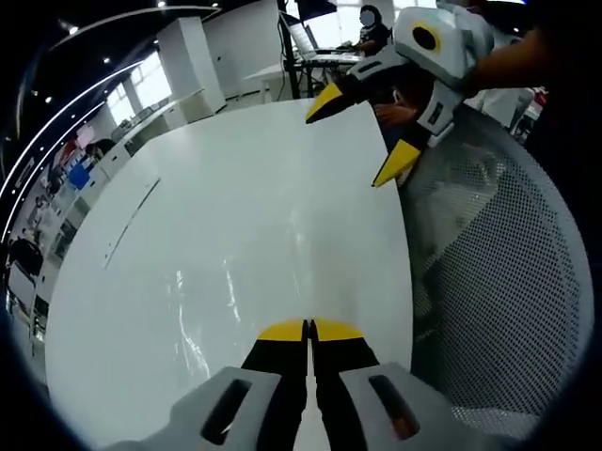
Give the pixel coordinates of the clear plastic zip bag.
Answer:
(246, 303)

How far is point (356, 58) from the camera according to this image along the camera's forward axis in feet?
1.858

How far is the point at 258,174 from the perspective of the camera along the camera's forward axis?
1.187 ft

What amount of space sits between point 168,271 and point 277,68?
229.2 centimetres

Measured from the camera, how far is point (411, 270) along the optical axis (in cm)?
22.1

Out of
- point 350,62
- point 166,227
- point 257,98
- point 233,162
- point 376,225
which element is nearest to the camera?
point 376,225

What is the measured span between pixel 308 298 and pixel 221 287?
111mm

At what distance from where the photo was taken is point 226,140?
504 mm

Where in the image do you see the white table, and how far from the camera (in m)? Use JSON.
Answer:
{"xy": [235, 169], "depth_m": 0.389}

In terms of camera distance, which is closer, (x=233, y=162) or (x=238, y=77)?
(x=233, y=162)

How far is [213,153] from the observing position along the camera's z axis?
0.467 m

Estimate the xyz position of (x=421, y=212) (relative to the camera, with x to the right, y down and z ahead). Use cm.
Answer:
(15.5, -2.0, 23.9)

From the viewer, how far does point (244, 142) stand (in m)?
0.468

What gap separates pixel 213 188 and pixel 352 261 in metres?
0.297

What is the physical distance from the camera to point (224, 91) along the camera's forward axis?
3426mm

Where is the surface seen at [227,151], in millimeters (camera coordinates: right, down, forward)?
(-203, -192, 453)

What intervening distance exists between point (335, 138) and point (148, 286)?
464 mm

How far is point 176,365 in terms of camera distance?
0.535ft

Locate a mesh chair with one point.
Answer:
[499, 282]
